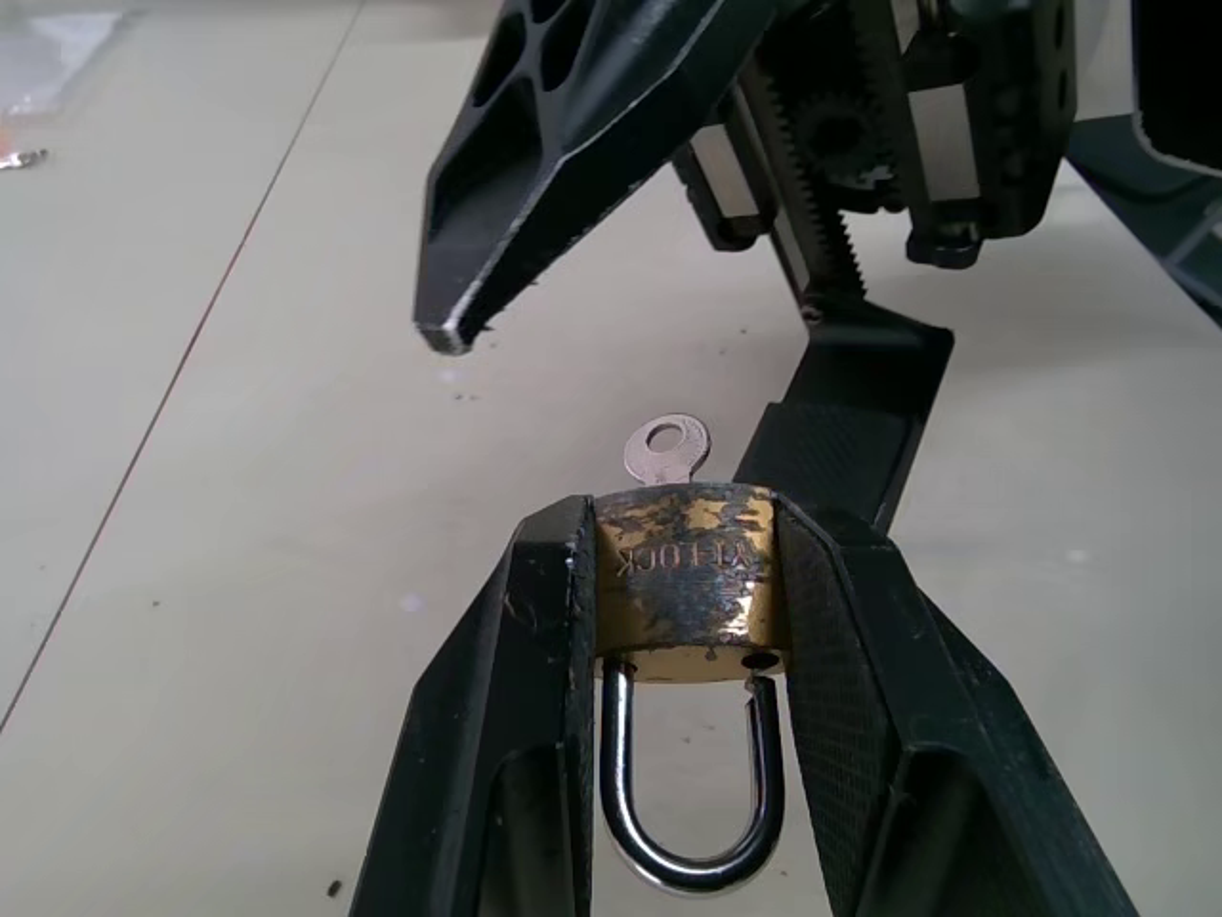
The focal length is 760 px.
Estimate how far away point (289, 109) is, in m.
0.391
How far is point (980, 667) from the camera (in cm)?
6.4
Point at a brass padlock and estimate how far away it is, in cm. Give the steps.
Location: (690, 572)
Opposite edges: (690, 484), (692, 680)
Size in pixels = √((692 - 690)² + (680 - 484)²) = 196 px
True size ≈ 2.4 cm
Depth = focal length × true size / size in pixels = 760 × 2.4 / 196 = 9.3 cm
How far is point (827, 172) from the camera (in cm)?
11.7
